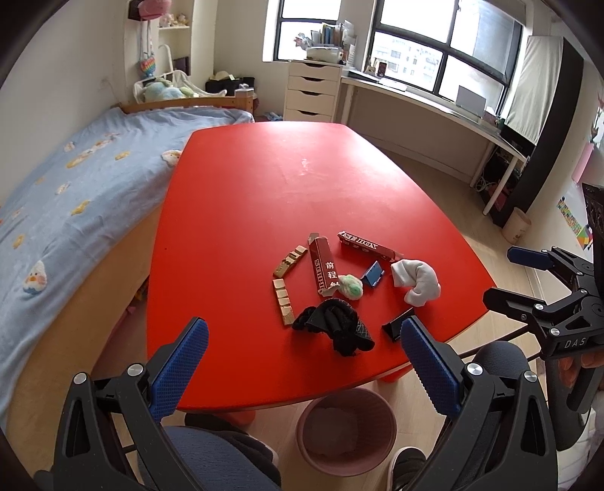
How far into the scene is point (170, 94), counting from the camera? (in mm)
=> Somewhere near 964 millimeters.
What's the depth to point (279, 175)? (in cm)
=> 43.0 centimeters from the camera.
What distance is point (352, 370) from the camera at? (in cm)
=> It's roughly 20.7 centimeters from the lens.
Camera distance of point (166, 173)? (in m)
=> About 0.549 meters.
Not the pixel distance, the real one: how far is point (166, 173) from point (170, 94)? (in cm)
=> Roughly 93.2 centimeters.
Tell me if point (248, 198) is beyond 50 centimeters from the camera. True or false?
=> False.
